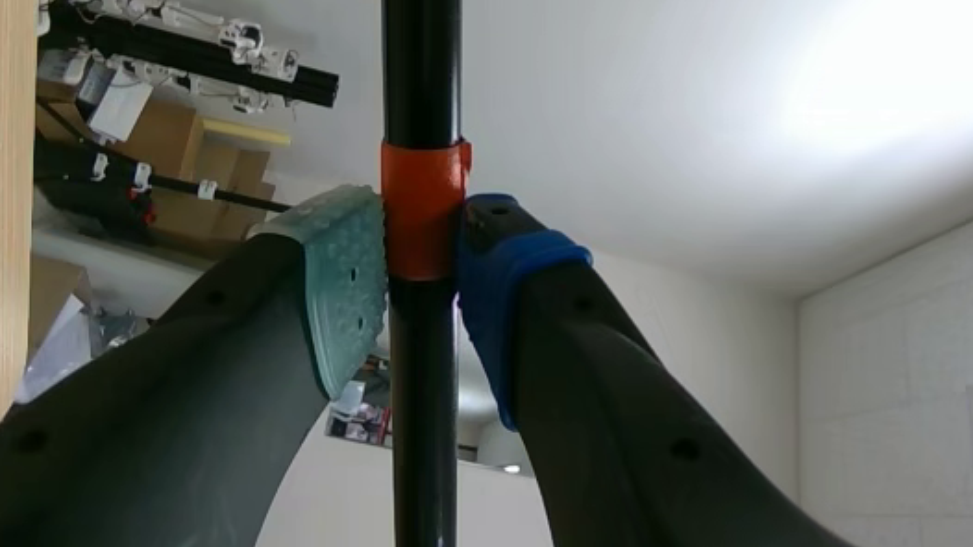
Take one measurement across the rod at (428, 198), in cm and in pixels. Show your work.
True span ≈ 1.2 cm
Edge pixels: (383, 199), (463, 198)
Span in the image = √((463 − 383)² + (199 − 198)²) = 80 px
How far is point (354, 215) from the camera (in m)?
0.10
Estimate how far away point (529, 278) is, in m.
0.09
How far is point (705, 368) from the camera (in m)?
2.68
